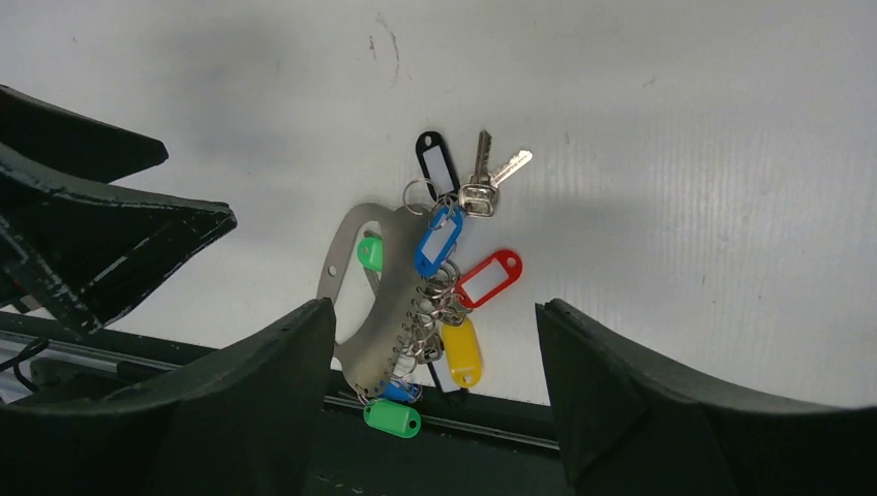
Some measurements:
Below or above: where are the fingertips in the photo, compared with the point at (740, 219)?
In the photo, the fingertips are below the point at (740, 219).
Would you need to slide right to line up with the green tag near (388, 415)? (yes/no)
no
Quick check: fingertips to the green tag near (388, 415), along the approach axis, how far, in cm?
In the gripper's forward direction, the gap from the tips to the green tag near (388, 415) measures 3.7 cm.
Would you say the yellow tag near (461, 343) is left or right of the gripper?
Relative to my fingers, the yellow tag near (461, 343) is on my right.
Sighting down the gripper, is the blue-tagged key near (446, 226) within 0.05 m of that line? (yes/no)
no
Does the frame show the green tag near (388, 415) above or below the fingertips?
The green tag near (388, 415) appears below the fingertips in the frame.
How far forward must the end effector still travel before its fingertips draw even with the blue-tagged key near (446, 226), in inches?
The forward offset of the blue-tagged key near (446, 226) from the gripper's fingertips along the approach axis is 4.2 in.
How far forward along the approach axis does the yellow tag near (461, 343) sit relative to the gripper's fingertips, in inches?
Along the gripper's pointing direction, the yellow tag near (461, 343) lies ahead of the fingertips by 2.4 in.
